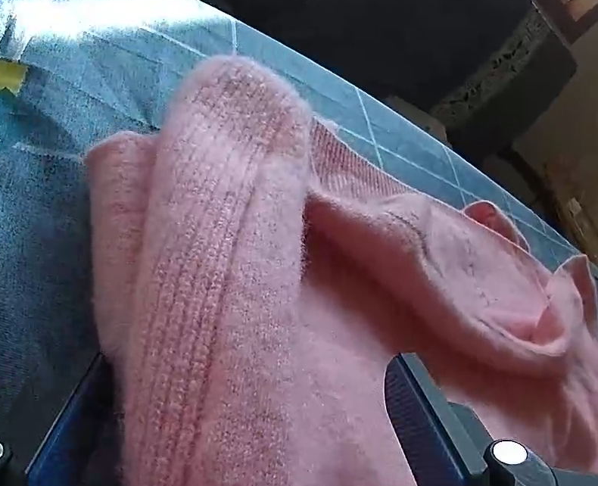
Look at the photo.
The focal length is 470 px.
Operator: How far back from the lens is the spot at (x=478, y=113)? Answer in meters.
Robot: Around 1.331 m.
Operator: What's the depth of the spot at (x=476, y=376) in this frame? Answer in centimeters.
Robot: Around 22.9 cm.
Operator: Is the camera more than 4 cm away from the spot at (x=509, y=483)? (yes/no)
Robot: Yes.
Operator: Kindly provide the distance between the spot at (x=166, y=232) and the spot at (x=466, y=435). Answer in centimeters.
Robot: Around 8.7 cm.
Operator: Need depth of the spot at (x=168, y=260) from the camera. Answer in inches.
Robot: Around 4.4 in.
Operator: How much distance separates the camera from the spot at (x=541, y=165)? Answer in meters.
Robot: Around 1.519 m.
